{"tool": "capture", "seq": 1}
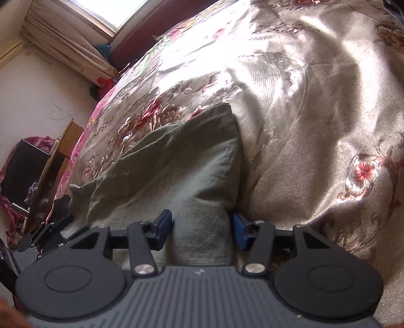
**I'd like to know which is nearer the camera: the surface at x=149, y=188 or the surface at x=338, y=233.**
the surface at x=338, y=233

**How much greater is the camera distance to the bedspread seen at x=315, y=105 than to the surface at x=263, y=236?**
approximately 5.6 centimeters

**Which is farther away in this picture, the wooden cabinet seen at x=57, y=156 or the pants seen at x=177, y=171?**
the wooden cabinet

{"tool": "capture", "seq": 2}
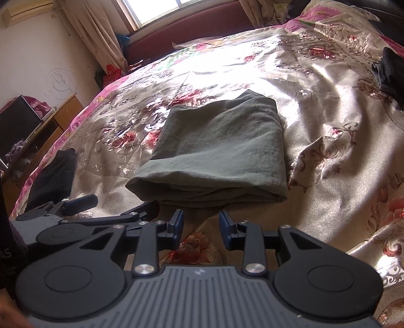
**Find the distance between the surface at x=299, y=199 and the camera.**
approximately 18.5 centimeters

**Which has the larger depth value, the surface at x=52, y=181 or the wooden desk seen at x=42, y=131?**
the wooden desk seen at x=42, y=131

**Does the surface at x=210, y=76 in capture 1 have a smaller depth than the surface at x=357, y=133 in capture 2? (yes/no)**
no

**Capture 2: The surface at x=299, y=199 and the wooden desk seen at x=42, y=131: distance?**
approximately 180.1 centimeters

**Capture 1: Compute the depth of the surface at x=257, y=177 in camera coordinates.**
approximately 14.1 centimeters

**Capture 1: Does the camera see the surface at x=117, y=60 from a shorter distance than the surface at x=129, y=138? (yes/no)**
no

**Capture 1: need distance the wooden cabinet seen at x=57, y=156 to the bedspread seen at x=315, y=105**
approximately 181.3 centimeters

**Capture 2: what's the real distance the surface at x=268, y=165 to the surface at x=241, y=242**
approximately 11.3 centimeters

